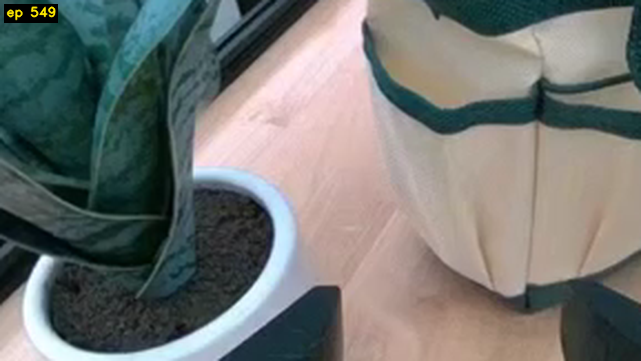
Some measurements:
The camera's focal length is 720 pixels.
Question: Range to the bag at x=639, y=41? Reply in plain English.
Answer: The bag at x=639, y=41 has a depth from the camera of 18.8 cm.

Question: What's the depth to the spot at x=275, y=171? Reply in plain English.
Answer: The z-distance from the camera to the spot at x=275, y=171 is 39.2 cm.

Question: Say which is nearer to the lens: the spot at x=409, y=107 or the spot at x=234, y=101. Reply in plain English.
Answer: Of the spot at x=409, y=107 and the spot at x=234, y=101, nearest the camera position is the spot at x=409, y=107.

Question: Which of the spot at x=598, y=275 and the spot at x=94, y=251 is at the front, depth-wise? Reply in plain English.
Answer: Between the spot at x=598, y=275 and the spot at x=94, y=251, the lens is nearest to the spot at x=94, y=251.

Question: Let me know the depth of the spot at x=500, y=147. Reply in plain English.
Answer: The distance between the lens and the spot at x=500, y=147 is 22.1 cm.

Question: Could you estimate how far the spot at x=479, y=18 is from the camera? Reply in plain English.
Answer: In this image, the depth of the spot at x=479, y=18 is roughly 19.8 cm.

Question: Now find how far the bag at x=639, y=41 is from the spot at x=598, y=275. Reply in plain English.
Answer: The Euclidean distance from the spot at x=598, y=275 to the bag at x=639, y=41 measures 12.9 cm.

